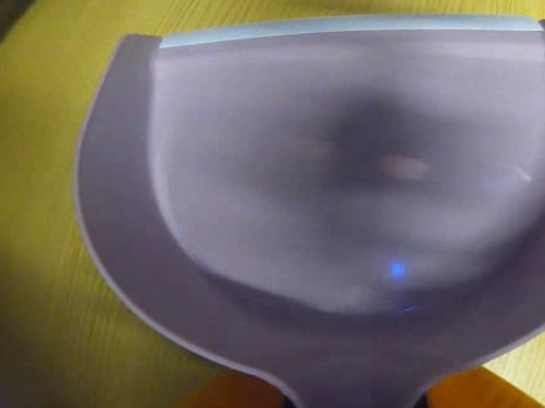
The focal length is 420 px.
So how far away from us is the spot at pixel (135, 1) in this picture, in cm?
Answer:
approx. 23.1 centimetres
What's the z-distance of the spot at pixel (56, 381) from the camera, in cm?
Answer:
approx. 19.3 centimetres
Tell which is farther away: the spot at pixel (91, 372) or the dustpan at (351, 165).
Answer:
the spot at pixel (91, 372)
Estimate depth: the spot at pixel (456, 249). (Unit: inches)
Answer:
approx. 5.5 inches
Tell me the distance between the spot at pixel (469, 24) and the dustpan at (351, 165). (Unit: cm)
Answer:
approx. 8.1 centimetres
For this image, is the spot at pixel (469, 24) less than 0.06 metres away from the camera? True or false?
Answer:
false
